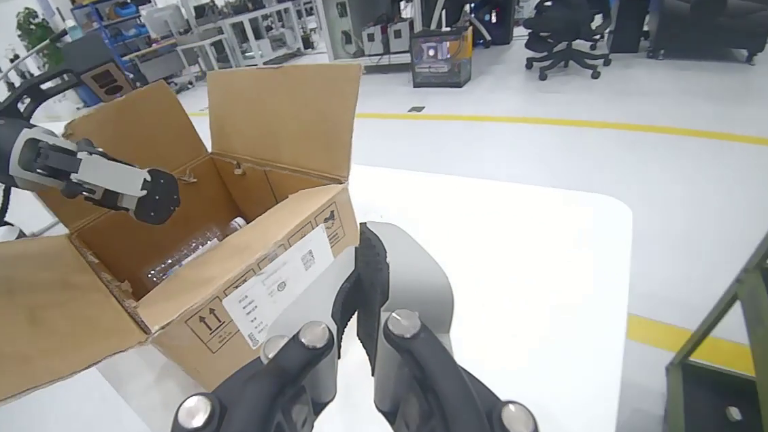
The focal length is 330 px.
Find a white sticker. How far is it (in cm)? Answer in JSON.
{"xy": [256, 305], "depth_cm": 30.8}
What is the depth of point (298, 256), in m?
0.33
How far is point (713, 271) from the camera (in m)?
1.05
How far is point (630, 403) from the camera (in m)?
0.80
